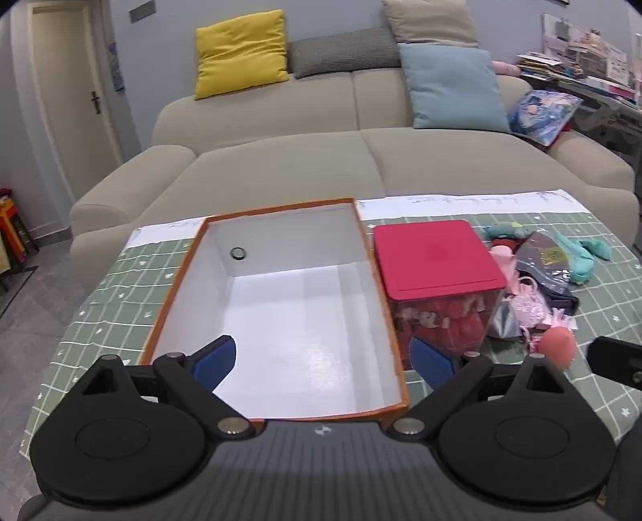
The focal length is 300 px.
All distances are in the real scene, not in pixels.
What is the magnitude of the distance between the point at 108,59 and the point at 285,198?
284.6 centimetres

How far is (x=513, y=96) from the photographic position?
1.02m

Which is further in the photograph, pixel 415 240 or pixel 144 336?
pixel 144 336

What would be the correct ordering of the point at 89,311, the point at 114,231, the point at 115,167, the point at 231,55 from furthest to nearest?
the point at 115,167 → the point at 231,55 → the point at 114,231 → the point at 89,311

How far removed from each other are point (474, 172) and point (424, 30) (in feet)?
2.82

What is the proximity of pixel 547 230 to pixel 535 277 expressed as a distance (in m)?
0.24

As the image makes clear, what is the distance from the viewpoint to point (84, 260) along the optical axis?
748mm

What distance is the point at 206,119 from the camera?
1.17 m

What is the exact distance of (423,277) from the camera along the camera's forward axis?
0.850ft

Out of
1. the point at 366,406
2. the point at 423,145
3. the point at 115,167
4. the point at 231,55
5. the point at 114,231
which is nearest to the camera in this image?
the point at 366,406

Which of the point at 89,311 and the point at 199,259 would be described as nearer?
the point at 199,259

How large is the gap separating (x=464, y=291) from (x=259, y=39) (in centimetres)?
139.6

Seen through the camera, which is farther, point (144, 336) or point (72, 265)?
point (72, 265)

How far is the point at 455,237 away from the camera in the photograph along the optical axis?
0.980ft

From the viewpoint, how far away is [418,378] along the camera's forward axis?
11.97 inches

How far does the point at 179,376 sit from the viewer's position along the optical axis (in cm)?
7.7

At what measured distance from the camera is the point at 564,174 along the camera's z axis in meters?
0.70

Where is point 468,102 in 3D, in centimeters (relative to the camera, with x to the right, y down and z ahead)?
(58.6, -67.0, 96.3)

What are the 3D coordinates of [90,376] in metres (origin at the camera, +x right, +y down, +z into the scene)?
(-0.073, 0.034, 0.069)

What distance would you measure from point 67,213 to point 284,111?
6.640 feet

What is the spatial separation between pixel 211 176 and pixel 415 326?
857mm

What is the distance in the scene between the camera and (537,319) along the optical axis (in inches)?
11.64

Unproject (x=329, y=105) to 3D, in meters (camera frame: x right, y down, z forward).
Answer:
(0.028, -0.694, 1.134)
